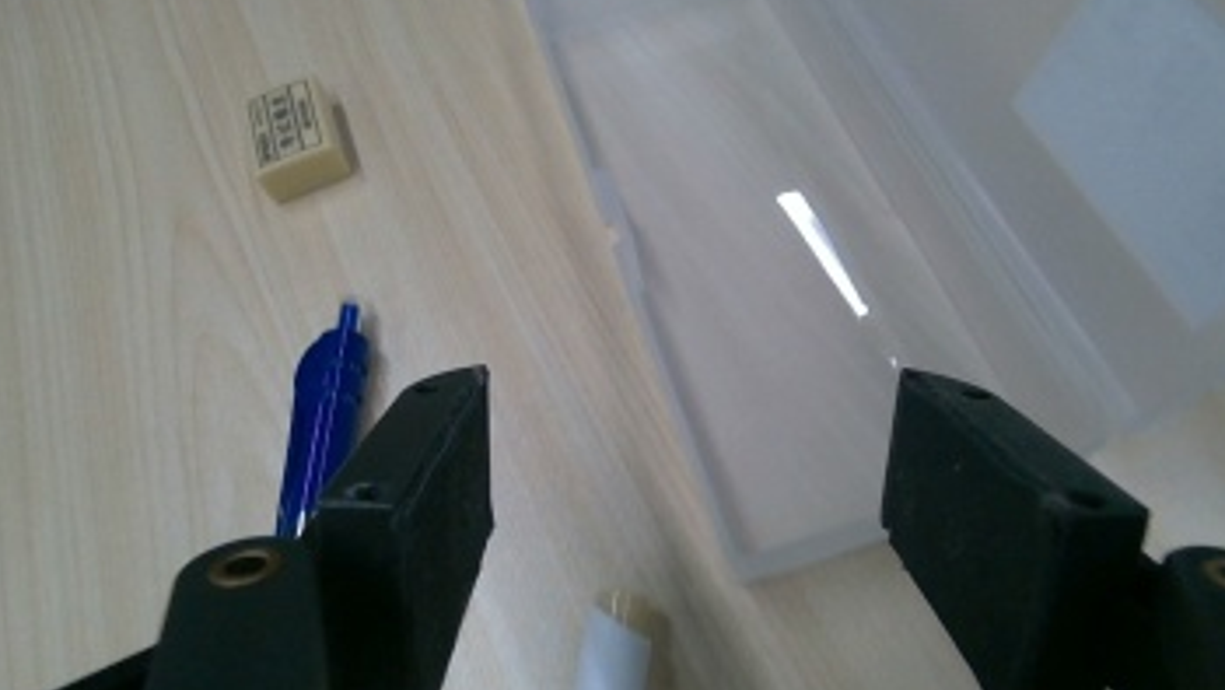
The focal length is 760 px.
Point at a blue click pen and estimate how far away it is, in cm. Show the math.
Pixel: (334, 359)
Edges: (293, 417), (356, 425)
Size in pixels = √((356 − 293)² + (425 − 417)²) = 64 px
Actual size ≈ 1.4 cm
Depth = focal length × actual size / size in pixels = 760 × 1.4 / 64 = 16.6 cm
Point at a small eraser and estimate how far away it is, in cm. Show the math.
Pixel: (302, 162)
Edges: (258, 151), (335, 126)
Size in pixels = √((335 − 258)² + (151 − 126)²) = 81 px
Actual size ≈ 2.1 cm
Depth = focal length × actual size / size in pixels = 760 × 2.1 / 81 = 19.7 cm
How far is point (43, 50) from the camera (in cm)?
25.7
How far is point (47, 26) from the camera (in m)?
0.26
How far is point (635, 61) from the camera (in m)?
0.22
